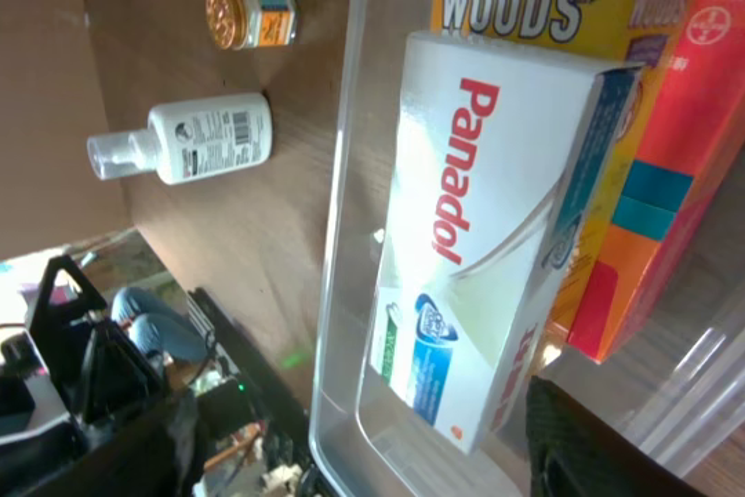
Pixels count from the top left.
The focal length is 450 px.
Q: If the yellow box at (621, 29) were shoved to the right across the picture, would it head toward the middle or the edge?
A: The edge.
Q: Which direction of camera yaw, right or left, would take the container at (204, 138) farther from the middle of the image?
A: Right.
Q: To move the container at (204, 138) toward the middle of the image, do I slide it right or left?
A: Right.
